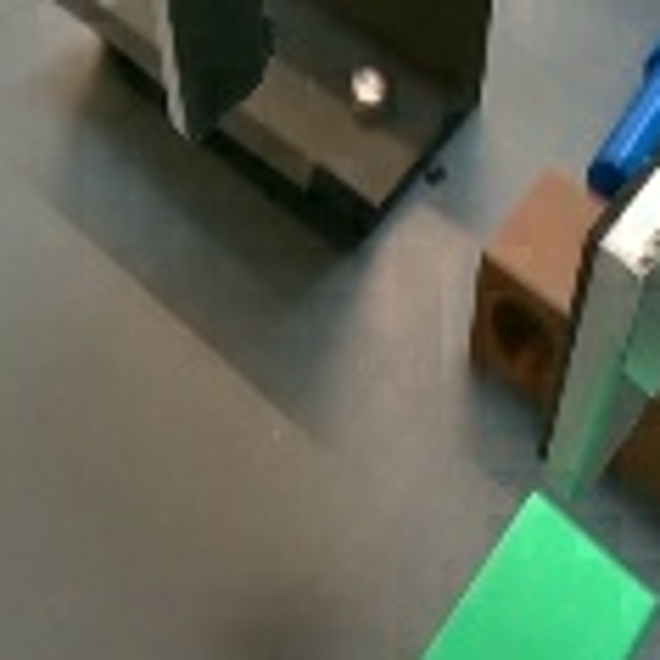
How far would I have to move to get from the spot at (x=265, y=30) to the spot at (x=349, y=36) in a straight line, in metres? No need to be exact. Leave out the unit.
0.12
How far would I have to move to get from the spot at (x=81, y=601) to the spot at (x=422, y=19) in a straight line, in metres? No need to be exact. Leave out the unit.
0.17
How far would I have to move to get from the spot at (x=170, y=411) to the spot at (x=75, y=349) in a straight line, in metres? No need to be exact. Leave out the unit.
0.03
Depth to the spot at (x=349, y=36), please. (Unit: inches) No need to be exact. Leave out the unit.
12
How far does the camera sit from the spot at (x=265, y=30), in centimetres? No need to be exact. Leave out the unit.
18
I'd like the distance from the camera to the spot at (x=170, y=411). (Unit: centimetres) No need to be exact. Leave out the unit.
23
